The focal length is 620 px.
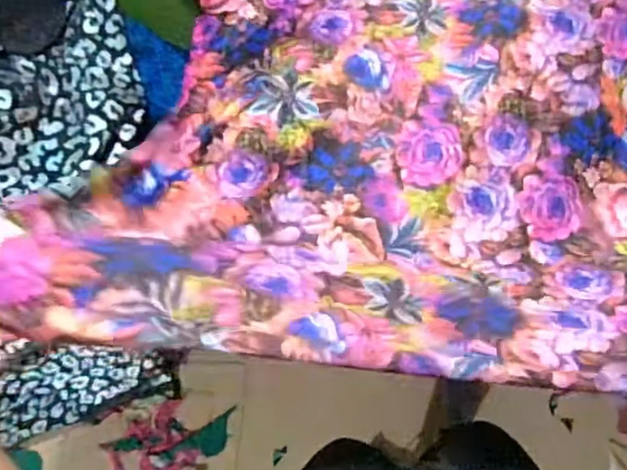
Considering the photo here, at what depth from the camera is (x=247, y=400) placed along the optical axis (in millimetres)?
1345

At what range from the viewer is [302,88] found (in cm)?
67.4

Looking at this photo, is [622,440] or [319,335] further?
[622,440]

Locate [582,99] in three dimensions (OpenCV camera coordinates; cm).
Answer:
(29.6, -14.9, 63.4)

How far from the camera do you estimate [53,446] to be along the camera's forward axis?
4.265 feet

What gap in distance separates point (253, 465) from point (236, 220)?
0.813 meters

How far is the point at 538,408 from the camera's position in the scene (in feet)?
4.126

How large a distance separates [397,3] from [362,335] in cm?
40.6

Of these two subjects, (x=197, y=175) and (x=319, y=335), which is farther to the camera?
(x=197, y=175)

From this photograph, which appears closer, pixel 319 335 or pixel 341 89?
pixel 319 335

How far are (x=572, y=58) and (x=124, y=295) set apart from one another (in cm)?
50.6

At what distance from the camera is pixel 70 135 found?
2.823ft

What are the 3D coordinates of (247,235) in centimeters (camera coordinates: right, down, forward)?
(-6.0, -0.1, 64.6)

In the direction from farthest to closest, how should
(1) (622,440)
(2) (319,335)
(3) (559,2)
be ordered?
(1) (622,440)
(3) (559,2)
(2) (319,335)

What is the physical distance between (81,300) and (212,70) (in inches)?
13.29

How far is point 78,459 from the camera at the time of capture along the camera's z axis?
1.312 m

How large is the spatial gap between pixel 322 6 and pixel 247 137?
0.182 meters

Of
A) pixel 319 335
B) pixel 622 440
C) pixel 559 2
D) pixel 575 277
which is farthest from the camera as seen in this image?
pixel 622 440

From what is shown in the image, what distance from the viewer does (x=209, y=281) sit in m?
0.498

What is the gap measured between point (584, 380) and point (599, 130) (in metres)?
0.311

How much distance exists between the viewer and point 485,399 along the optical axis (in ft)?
4.197

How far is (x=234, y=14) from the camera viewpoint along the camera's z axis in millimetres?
738

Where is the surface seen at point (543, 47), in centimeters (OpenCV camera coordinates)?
(25.6, -20.8, 64.4)
